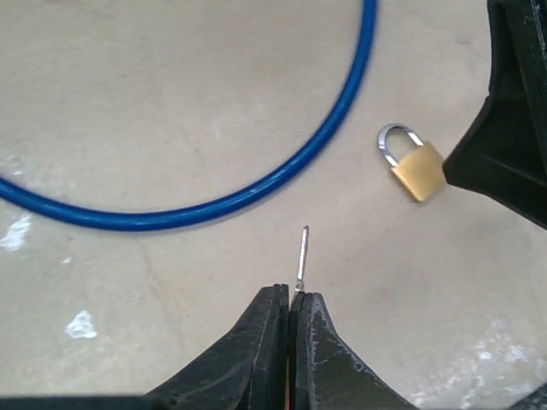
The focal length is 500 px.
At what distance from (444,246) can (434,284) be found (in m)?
0.029

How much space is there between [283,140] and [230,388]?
28.7 cm

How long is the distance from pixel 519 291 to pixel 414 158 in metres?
0.125

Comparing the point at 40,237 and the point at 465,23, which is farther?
the point at 465,23

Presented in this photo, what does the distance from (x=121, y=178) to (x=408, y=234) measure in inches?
7.80

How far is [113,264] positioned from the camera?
325 millimetres

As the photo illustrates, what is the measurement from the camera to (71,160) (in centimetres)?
33.6

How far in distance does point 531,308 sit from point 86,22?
1.223 ft

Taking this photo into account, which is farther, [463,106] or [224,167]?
[463,106]

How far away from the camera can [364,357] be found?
32.9cm

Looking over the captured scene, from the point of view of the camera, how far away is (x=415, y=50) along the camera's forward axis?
380mm

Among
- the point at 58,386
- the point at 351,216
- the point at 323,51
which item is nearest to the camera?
the point at 58,386

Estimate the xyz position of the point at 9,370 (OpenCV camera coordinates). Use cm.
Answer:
(-15.4, 9.8, 30.6)

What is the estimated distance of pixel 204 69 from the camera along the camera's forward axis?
1.176 ft

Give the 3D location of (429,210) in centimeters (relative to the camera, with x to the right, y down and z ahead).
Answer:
(11.4, 0.4, 35.5)

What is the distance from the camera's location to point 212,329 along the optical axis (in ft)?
1.059

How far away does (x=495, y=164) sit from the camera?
0.729 ft

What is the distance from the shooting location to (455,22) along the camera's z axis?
38.9 cm

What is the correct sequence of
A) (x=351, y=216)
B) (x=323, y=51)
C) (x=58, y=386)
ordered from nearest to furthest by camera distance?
(x=58, y=386) < (x=351, y=216) < (x=323, y=51)

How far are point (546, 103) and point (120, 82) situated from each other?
0.274 metres

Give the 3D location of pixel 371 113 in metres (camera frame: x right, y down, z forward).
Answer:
(0.073, -0.067, 0.365)

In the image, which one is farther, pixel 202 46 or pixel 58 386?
pixel 202 46

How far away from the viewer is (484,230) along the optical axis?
1.168 ft
